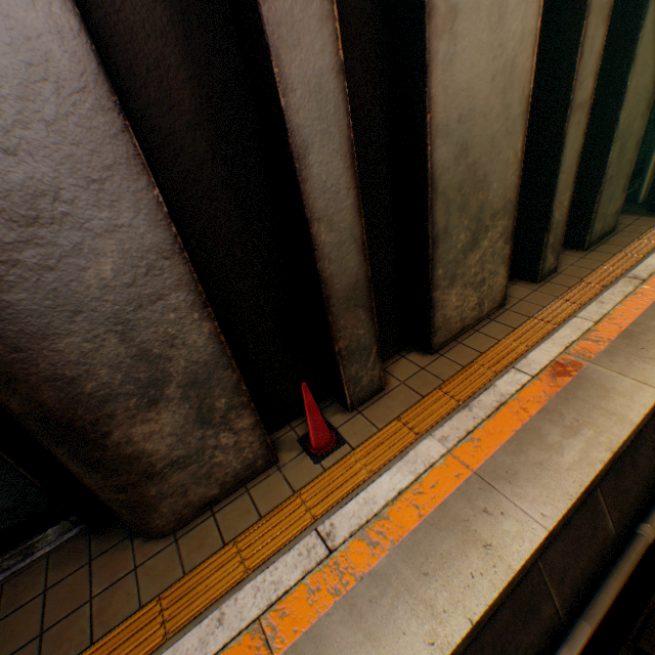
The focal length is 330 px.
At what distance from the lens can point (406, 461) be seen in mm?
3076

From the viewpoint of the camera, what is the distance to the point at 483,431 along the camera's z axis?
320 centimetres

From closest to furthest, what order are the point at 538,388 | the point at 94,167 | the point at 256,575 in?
the point at 94,167 < the point at 256,575 < the point at 538,388

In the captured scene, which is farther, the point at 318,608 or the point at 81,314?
the point at 318,608

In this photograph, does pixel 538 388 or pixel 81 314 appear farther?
pixel 538 388

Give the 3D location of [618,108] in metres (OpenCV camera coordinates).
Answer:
(4.03, -3.02, 4.53)

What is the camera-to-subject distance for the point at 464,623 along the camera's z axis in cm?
210

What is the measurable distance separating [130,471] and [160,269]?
156 centimetres

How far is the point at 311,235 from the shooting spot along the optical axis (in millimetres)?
2570

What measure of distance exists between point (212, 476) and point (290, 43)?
10.8 ft

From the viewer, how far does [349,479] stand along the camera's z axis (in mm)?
3023

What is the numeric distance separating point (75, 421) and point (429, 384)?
3290 millimetres

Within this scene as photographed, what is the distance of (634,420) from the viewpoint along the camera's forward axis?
9.85 feet

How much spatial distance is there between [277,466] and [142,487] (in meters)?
1.20

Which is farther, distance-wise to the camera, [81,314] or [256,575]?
[256,575]

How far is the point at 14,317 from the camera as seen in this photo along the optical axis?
176 centimetres

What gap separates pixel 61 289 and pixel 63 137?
2.53 feet

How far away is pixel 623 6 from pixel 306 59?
4.91 metres

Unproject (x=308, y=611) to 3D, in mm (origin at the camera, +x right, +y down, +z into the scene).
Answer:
(-133, 1992, 2297)

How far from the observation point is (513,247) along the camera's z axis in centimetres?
500

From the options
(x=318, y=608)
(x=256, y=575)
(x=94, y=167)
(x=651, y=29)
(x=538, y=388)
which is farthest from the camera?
(x=651, y=29)

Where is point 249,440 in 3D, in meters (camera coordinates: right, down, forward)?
(-0.72, 1.04, 3.01)

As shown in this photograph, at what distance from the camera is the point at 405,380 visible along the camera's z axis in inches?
155
